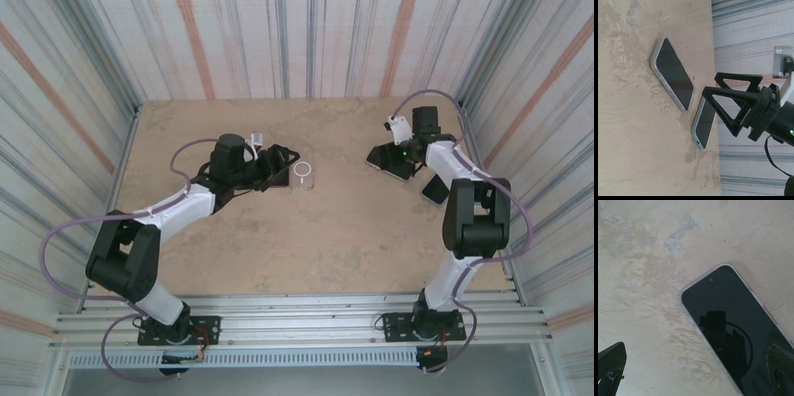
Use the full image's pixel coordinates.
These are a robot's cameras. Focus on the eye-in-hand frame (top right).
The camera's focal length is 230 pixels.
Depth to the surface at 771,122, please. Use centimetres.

34.7 centimetres or so.

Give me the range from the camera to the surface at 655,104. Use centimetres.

The camera is 39.3 centimetres from the surface at 655,104.

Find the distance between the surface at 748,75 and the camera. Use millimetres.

About 398 millimetres.

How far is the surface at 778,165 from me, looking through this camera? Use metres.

Maybe 0.677 metres.

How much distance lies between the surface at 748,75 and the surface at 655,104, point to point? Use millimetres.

Somewhere around 162 millimetres.

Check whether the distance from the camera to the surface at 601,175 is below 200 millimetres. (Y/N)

N

